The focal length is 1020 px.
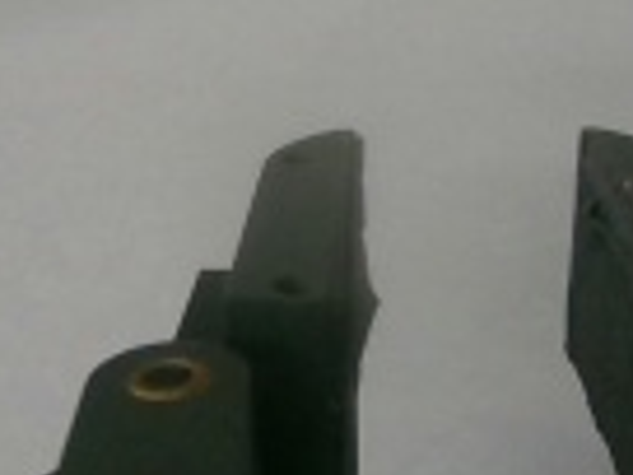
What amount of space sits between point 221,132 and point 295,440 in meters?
0.134

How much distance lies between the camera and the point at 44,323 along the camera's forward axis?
0.202 m

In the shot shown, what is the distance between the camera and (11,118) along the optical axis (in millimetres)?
243

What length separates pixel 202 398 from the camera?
7.0 centimetres

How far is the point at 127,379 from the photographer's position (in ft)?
0.238

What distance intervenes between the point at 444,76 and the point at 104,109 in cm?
8.3

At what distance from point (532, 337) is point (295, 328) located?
0.083 metres

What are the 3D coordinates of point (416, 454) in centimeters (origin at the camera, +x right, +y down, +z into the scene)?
(1.5, 3.1, 15.0)

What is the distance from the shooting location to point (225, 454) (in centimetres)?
6.5

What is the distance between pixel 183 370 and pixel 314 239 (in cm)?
1.6

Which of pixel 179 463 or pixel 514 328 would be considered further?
pixel 514 328

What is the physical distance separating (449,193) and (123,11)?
0.111 meters

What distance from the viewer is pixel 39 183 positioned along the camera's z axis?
225 mm

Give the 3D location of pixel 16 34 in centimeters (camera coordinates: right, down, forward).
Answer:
(-7.7, -5.2, 26.2)

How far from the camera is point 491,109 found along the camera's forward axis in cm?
17.6

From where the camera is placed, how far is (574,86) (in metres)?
0.169

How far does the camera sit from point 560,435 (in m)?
0.141

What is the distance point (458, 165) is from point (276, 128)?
4.2 centimetres

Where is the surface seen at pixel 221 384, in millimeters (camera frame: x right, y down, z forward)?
(-6, 10, 71)
